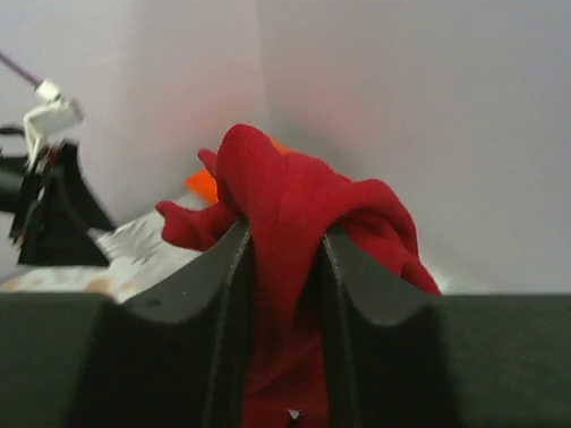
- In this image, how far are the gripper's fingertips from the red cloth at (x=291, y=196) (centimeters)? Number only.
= 3.1
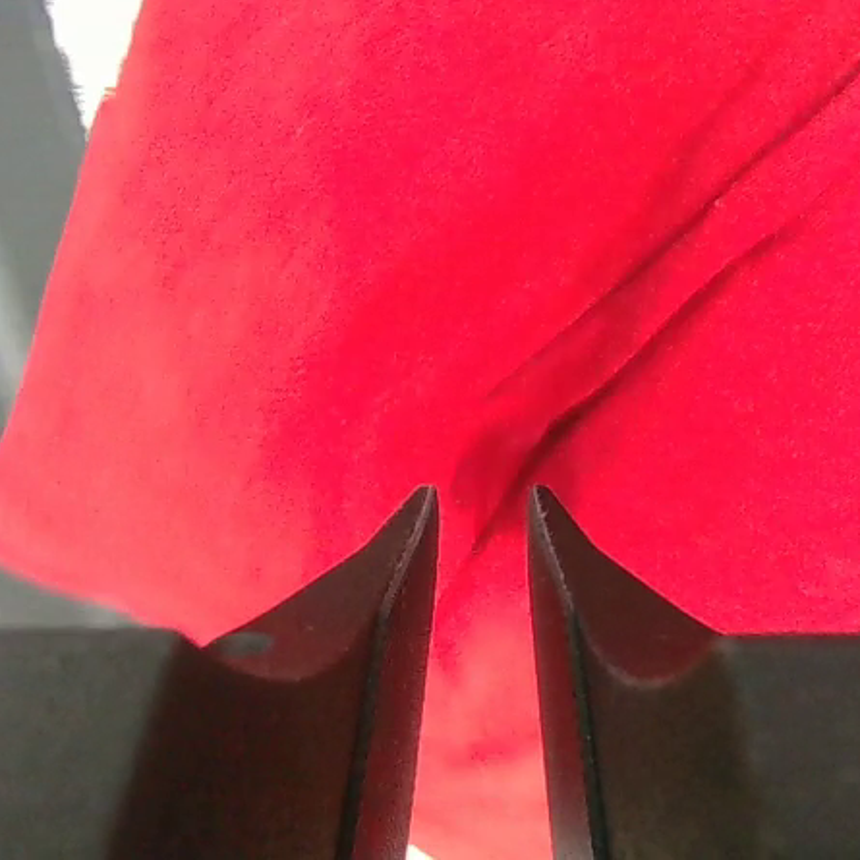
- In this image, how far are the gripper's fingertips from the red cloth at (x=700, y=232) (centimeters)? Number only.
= 6.5
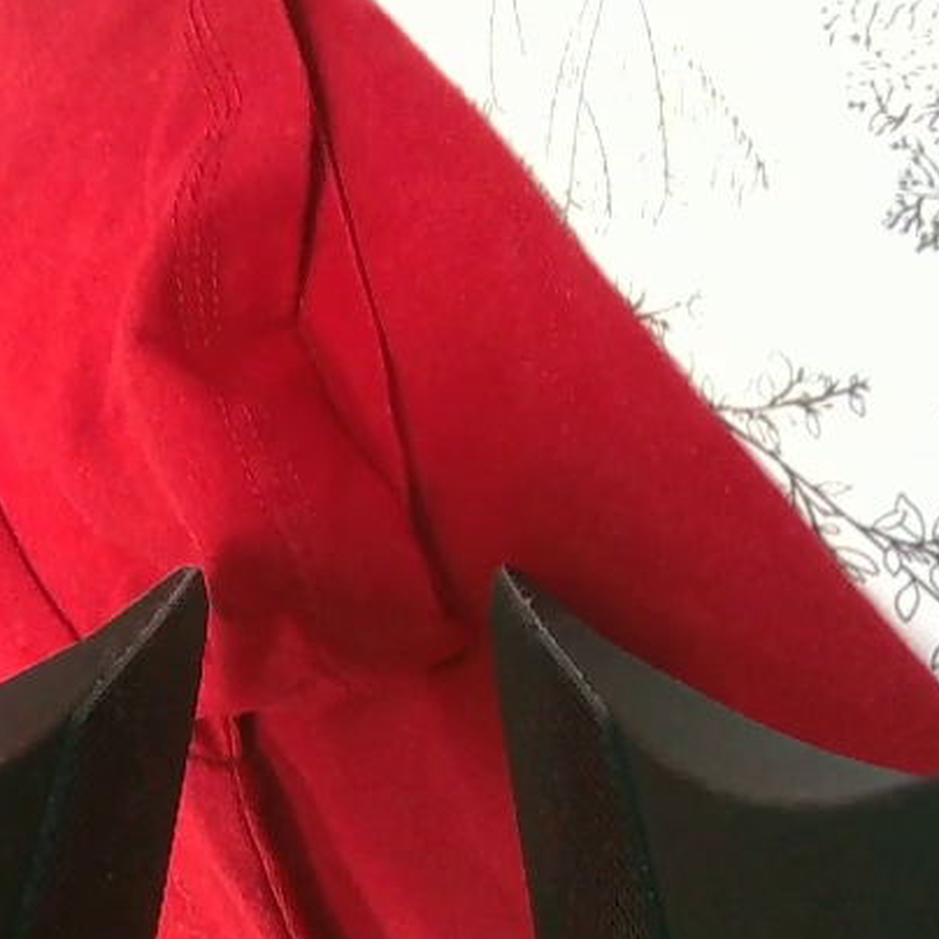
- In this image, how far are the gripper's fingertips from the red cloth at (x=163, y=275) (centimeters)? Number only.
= 6.4
